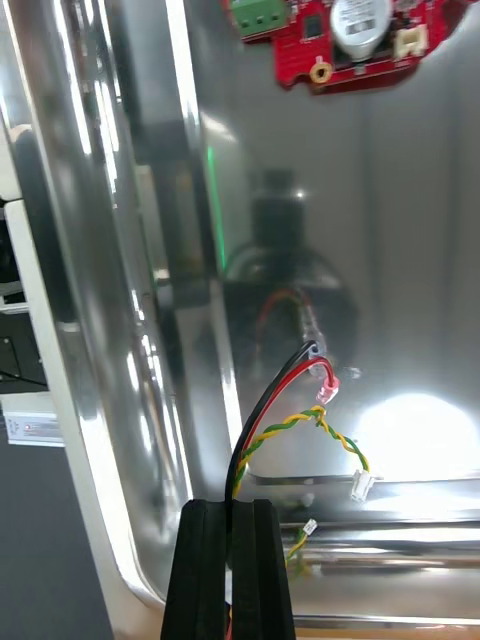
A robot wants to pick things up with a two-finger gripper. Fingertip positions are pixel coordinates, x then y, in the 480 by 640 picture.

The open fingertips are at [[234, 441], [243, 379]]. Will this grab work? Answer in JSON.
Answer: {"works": false, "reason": "finger_hits_object"}

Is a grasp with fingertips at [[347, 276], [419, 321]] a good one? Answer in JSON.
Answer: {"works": false, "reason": "misses"}

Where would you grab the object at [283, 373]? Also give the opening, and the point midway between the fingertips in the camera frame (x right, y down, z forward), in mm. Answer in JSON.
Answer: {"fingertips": [[290, 402], [301, 335]], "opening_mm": 28, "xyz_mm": [24, 19, 151]}

